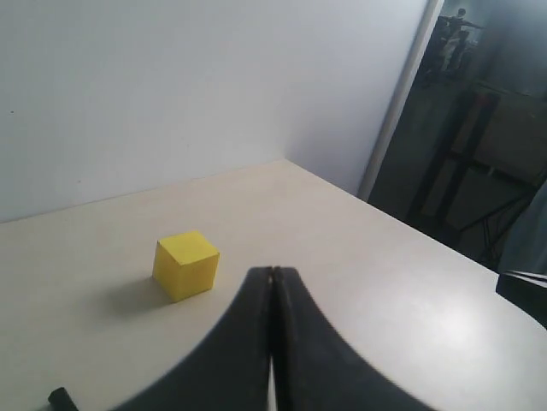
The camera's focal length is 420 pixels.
### In this image, which is closer: point (449,238) or point (276,92)?
Point (276,92).

### Need depth of point (363,36) from the camera.
Approx. 105.7 cm.

### If I'm looking through this camera, how far away is point (415,163)?
Approx. 225.6 cm.

### Find how much deeper point (518,101) is than point (61,380) in this image.
Approx. 166.2 cm.

### Guess how far point (269,177) is from the lens.
Approx. 98.0 cm.

### Please determine how far apart point (269,177) and point (449,238) are.
Approx. 157.5 cm.

### Give the 3D distance separating point (276,92) and point (363,36).
Approx. 31.3 cm.

### how far point (415,163) from point (61,380)
Approx. 210.4 cm.

